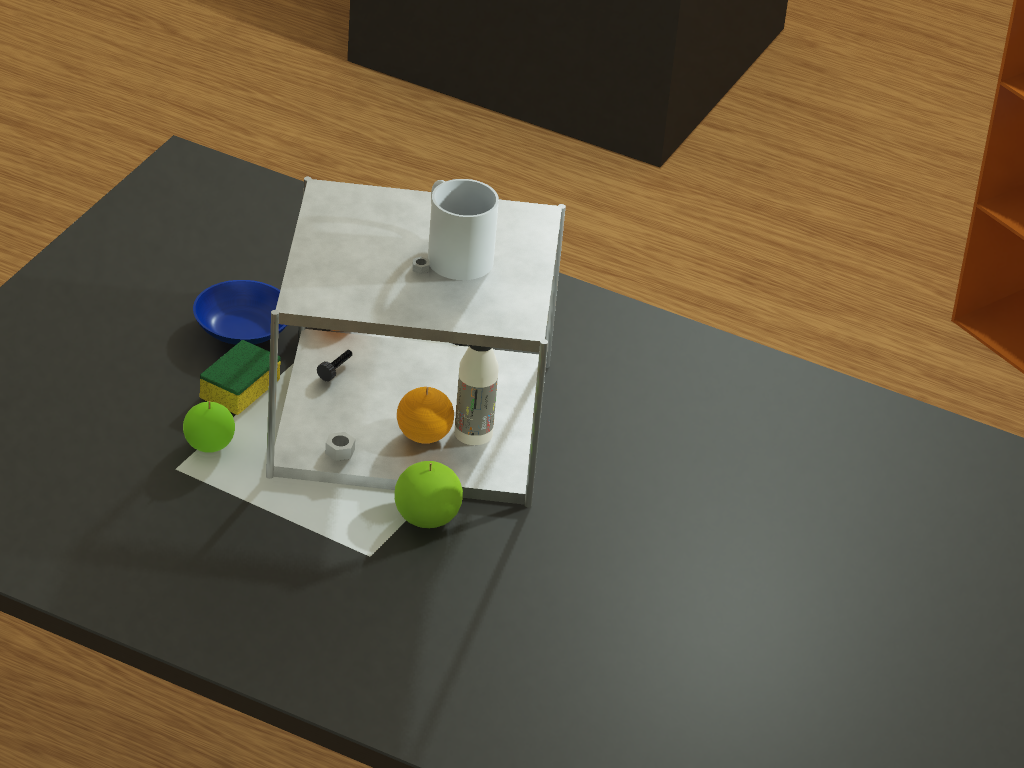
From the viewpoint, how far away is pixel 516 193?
5667 mm

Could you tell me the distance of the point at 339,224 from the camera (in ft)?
12.591

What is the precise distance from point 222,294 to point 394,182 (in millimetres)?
1603

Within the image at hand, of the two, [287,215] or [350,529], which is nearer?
[350,529]

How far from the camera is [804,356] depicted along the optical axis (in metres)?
5.347

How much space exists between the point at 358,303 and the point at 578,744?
0.586 metres

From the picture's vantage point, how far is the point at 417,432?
3850 millimetres

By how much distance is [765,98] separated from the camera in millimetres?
5974

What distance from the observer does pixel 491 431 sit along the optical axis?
3.893 m

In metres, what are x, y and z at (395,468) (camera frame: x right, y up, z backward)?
(-0.140, -0.102, -3.843)

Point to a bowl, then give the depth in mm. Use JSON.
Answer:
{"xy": [237, 311], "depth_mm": 4090}

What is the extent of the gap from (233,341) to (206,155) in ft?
1.493

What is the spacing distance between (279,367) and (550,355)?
1.131 ft

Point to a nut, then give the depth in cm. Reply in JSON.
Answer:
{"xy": [420, 265], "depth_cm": 376.6}

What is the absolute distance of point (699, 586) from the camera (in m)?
3.738

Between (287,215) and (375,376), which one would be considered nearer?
(375,376)

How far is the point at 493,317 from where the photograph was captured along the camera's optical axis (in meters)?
3.712

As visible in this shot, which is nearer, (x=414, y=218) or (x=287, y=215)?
(x=414, y=218)

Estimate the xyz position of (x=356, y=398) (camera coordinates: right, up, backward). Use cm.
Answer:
(-19.2, -1.8, -394.5)
